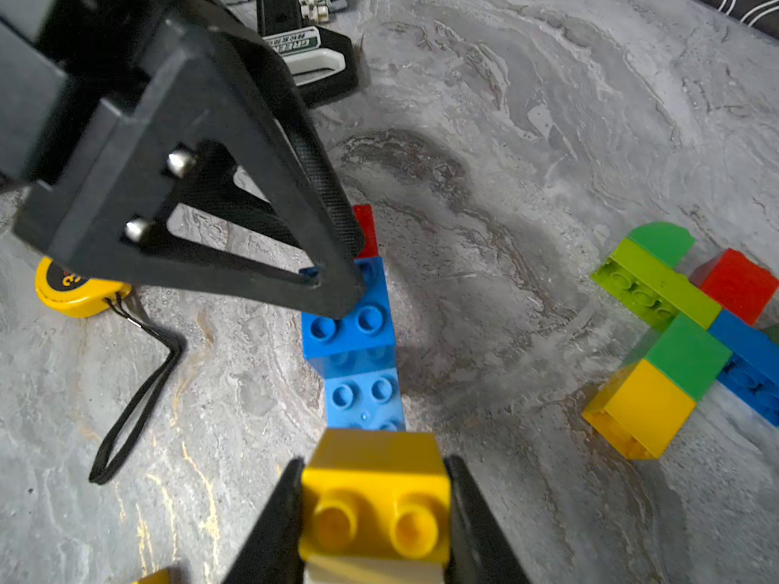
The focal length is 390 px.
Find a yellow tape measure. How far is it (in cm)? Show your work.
Position in the image: (71, 293)
Opposite edges: (35, 278), (107, 303)
Apparent size = √((107 - 35)² + (303 - 278)²) = 76 px
True size ≈ 5.2 cm
Depth = focal length × true size / apparent size = 390 × 5.2 / 76 = 26.7 cm
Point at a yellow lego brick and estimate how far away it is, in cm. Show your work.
Position in the image: (639, 410)
Opposite edges: (611, 444), (669, 379)
Apparent size = √((669 - 611)² + (444 - 379)²) = 87 px
True size ≈ 4.8 cm
Depth = focal length × true size / apparent size = 390 × 4.8 / 87 = 21.5 cm
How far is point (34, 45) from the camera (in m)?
0.078
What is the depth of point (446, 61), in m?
0.374
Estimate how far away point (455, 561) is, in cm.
7.7
